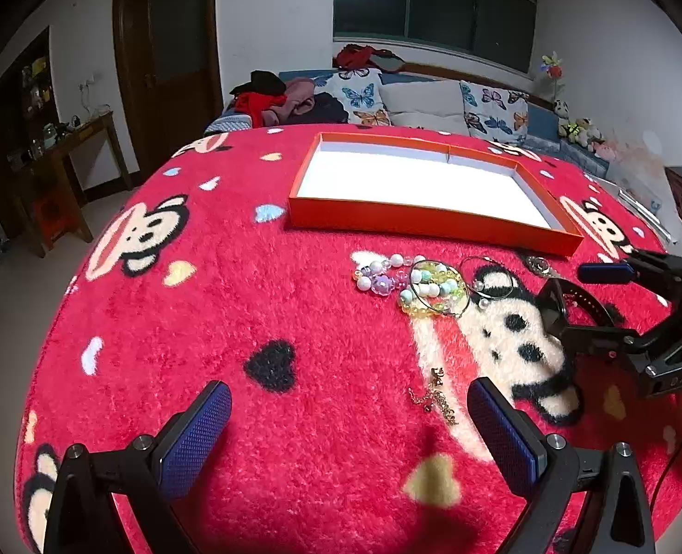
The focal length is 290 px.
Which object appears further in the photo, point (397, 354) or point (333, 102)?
point (333, 102)

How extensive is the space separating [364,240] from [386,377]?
0.398ft

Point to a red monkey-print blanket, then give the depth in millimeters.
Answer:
(208, 328), 172 millimeters

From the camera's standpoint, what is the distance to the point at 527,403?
13.3 cm

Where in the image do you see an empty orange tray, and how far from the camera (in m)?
(430, 222), 0.228 m

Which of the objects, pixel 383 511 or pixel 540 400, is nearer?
pixel 383 511

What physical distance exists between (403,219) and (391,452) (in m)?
0.176

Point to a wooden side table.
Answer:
(64, 161)

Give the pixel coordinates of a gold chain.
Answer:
[433, 399]

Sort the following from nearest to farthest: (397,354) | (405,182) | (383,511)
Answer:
(383,511)
(397,354)
(405,182)

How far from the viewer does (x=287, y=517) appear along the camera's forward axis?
0.096 meters

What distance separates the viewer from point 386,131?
1.557 ft

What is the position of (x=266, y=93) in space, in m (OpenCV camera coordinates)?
(-0.394, -0.968, 1.230)

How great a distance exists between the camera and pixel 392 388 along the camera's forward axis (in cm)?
14.5

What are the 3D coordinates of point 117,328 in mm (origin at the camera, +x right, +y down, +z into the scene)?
(-174, 36, 167)

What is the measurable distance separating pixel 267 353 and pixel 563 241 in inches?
11.31

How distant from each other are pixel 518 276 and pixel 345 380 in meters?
0.173

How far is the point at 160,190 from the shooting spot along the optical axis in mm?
324

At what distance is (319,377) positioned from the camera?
150 mm

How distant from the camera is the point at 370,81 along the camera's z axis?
1463 mm

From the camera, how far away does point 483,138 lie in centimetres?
155.4
